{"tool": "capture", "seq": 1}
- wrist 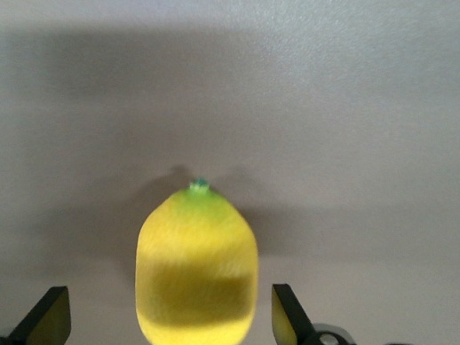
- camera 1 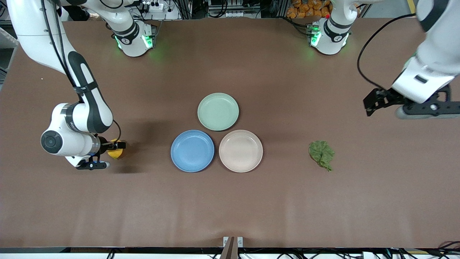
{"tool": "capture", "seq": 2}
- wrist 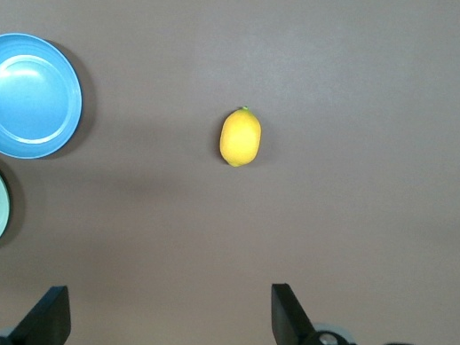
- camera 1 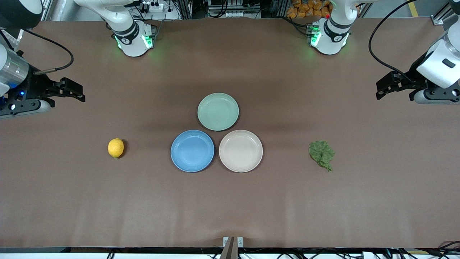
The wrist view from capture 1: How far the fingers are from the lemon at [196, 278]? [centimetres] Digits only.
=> 2.8
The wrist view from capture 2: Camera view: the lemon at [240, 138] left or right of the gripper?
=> right
